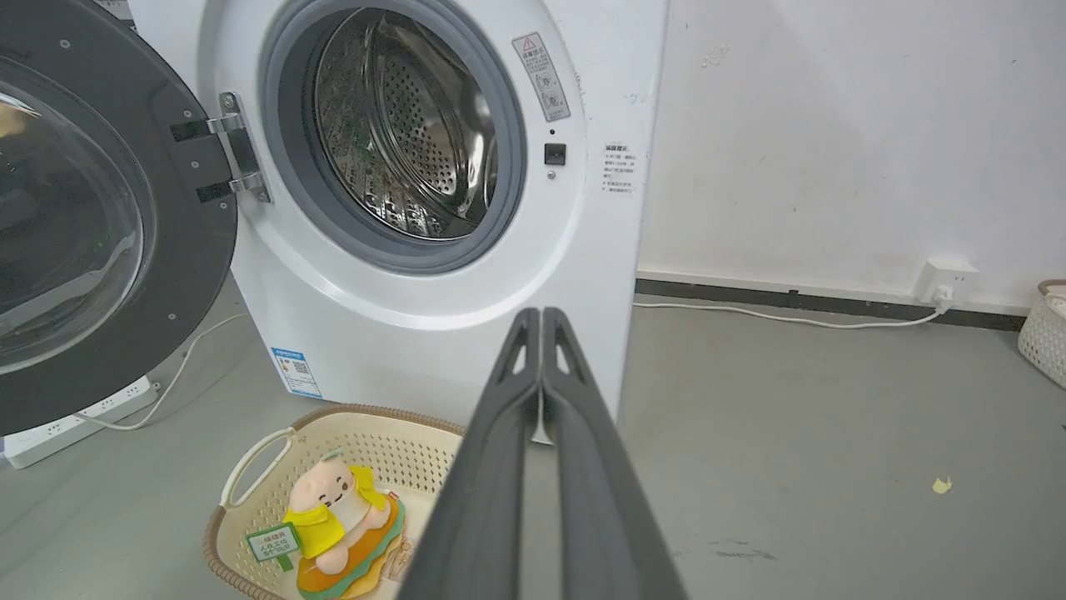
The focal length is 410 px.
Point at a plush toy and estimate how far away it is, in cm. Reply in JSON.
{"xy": [346, 517], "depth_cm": 47.2}
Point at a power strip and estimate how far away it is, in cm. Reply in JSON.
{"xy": [123, 405], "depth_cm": 76.4}
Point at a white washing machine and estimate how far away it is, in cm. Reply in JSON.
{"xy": [386, 148], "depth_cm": 73.3}
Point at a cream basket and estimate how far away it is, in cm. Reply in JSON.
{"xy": [401, 442], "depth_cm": 57.9}
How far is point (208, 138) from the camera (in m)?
0.473
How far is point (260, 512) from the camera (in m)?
0.481
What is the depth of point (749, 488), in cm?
61.0
